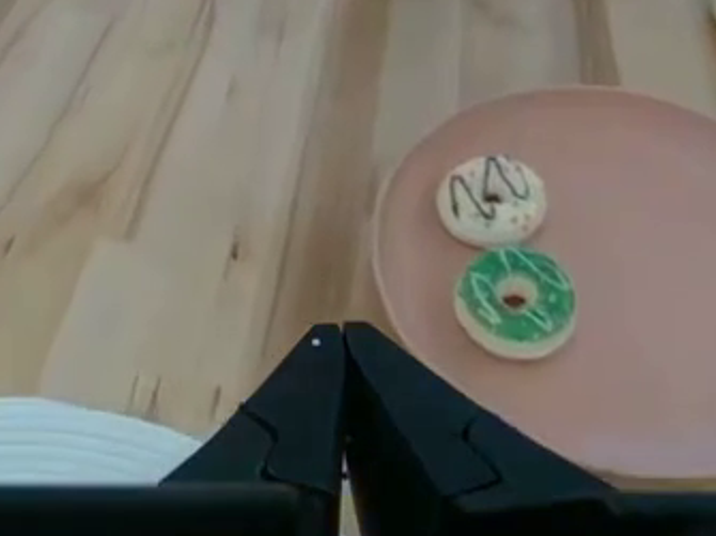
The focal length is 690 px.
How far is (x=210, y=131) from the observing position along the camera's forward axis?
0.379m

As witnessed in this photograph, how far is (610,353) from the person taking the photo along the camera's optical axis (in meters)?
0.294

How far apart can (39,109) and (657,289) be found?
1.125ft

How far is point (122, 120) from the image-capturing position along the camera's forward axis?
0.385 meters

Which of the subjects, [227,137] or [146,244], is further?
[227,137]

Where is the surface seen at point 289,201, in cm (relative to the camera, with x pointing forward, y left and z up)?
(34.9, 3.6, 3.4)

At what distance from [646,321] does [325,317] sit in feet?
0.440

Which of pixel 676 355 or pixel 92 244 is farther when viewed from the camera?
pixel 92 244

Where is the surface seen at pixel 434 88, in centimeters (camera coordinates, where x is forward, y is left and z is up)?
(39.6, -4.2, 10.2)

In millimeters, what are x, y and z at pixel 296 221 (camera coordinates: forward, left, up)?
(342, 32, 24)

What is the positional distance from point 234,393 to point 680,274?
0.654 ft

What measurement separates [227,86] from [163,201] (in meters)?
0.091

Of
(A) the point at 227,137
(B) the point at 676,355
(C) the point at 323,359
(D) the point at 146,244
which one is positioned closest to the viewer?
(C) the point at 323,359

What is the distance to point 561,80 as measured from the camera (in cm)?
39.7

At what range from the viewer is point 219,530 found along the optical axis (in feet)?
0.115

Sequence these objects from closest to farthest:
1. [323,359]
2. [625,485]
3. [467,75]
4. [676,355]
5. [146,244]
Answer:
1. [323,359]
2. [625,485]
3. [676,355]
4. [146,244]
5. [467,75]

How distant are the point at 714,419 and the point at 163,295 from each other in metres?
0.232

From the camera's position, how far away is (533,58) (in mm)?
409

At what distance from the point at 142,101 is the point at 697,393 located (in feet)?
1.036

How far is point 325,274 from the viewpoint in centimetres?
32.4

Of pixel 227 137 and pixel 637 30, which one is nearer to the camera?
pixel 227 137

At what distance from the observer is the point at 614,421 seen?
0.276 m

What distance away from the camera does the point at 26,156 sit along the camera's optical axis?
1.212ft
